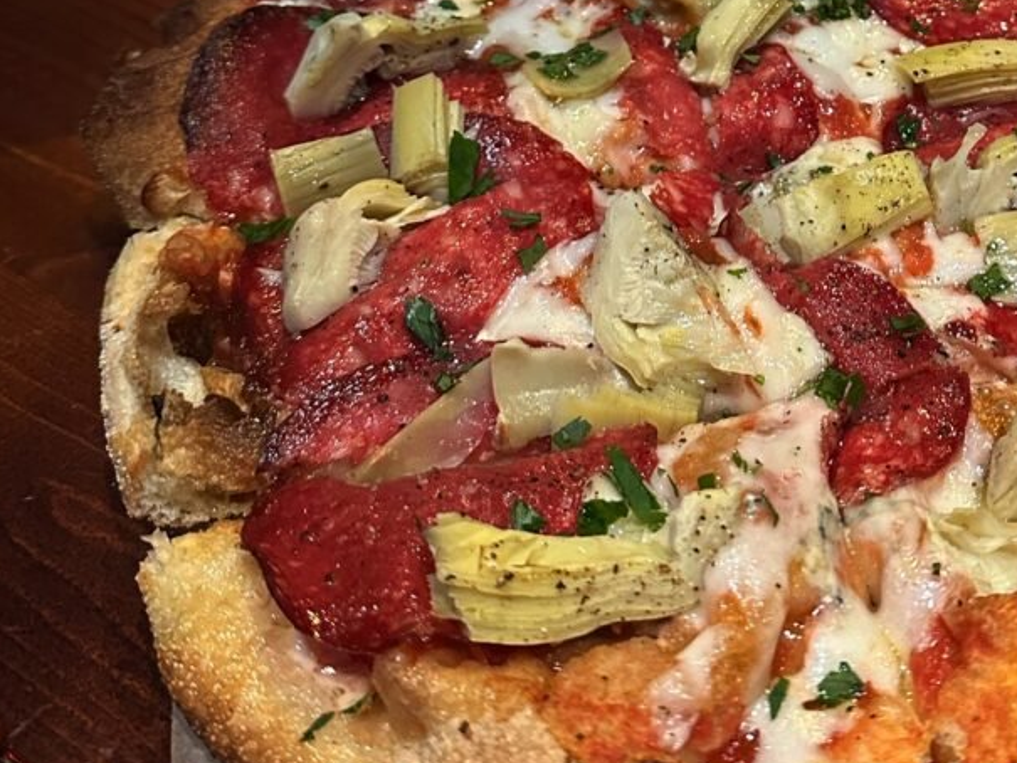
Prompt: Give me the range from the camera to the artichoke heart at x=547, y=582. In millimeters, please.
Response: 383 mm.

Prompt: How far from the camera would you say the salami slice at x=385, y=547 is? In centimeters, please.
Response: Maybe 39.6 cm.

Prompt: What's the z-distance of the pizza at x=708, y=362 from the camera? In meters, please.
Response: It's roughly 0.423 m from the lens.

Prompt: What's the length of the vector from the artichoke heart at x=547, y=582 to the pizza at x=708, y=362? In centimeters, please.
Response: Around 5.8 cm.

